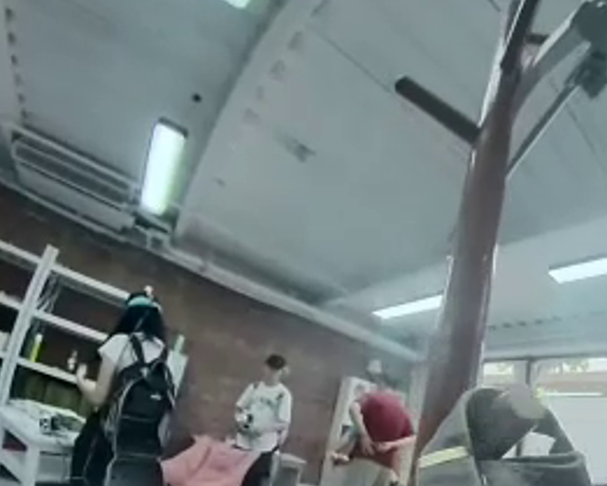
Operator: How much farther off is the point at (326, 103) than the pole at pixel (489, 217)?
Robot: 1.97 meters
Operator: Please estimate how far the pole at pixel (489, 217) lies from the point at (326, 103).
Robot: 2.13 meters
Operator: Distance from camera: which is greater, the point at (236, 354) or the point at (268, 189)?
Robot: The point at (236, 354)
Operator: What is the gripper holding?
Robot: Nothing that can be clearly seen
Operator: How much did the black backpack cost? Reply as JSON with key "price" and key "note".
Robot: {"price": null, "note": "can't tell from the photo"}
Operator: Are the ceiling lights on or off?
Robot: On
